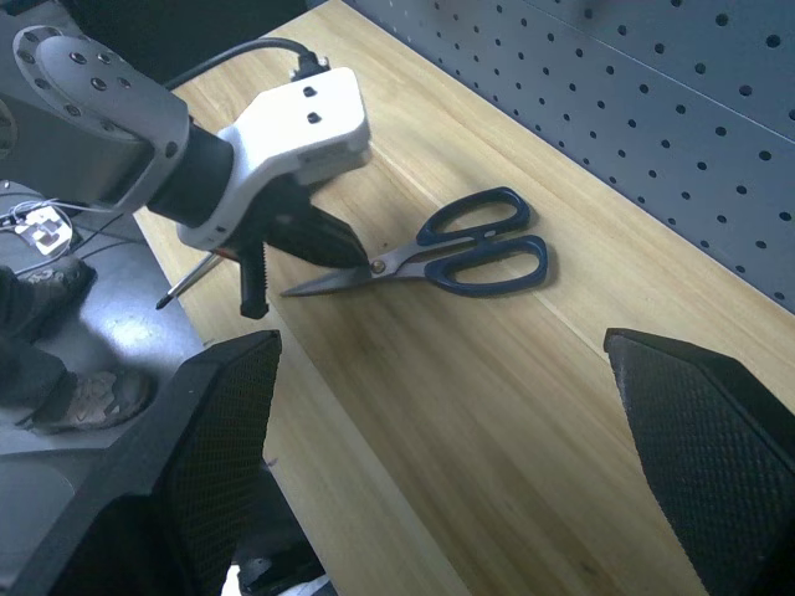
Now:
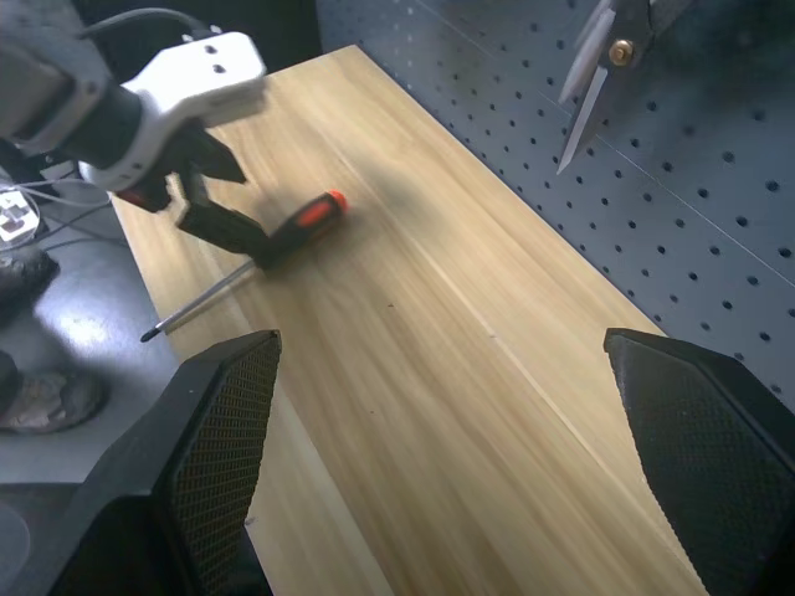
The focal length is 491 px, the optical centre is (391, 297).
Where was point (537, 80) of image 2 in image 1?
out of view
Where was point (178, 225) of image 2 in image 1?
moved
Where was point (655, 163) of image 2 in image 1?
[645, 48]
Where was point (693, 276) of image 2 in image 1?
[702, 165]
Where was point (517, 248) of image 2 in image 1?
[518, 172]
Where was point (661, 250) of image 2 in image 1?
[665, 144]
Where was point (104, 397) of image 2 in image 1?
[153, 390]
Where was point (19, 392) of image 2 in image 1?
[74, 392]
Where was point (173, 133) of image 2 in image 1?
moved
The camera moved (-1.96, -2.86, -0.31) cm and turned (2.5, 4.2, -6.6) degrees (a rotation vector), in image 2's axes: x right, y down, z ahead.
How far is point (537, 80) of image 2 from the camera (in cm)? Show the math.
Match in image 1: out of view, so can't triangulate
Estimated depth ≈ 31.5 cm
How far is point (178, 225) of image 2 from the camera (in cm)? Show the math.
Match in image 1: it moved, so can't triangulate
Estimated depth ≈ 29.9 cm
